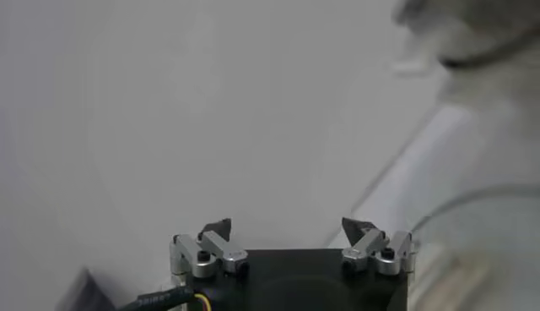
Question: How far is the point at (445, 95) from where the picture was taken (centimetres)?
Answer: 28.9 centimetres

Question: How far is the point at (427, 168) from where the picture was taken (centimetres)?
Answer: 48.4 centimetres

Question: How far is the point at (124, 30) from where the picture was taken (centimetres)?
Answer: 59.8 centimetres

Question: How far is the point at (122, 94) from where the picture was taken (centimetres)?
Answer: 63.0 centimetres

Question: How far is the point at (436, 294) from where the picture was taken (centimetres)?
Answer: 26.0 centimetres

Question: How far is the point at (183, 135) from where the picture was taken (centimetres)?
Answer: 63.9 centimetres

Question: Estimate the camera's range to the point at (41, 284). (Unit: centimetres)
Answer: 76.1 centimetres

